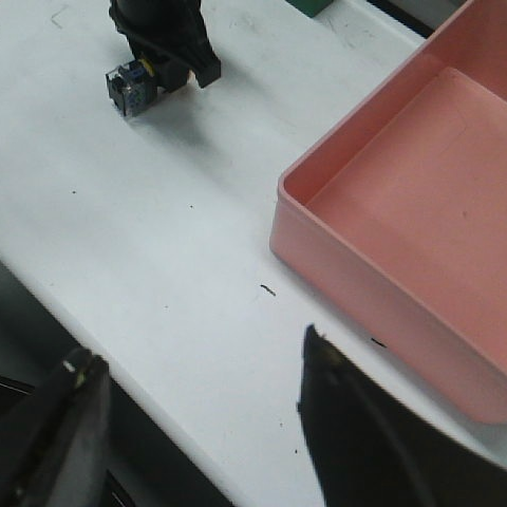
Q: lateral offset of the pink bin located at (x=405, y=211) from the end effector's fingertips.
Answer: Right: 186 millimetres
how far do I still have to push forward to be even with the pink bin located at (x=405, y=211)
Answer: 355 millimetres
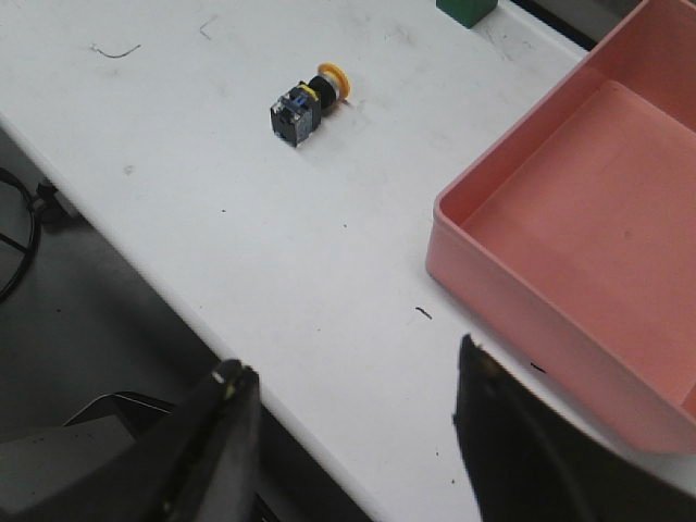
Q: lateral offset of the pink bin located at (x=563, y=236) from the end effector's fingertips.
Answer: Right: 185 millimetres
how far do I still have to push forward to be even with the pink bin located at (x=563, y=236)
Answer: 344 millimetres
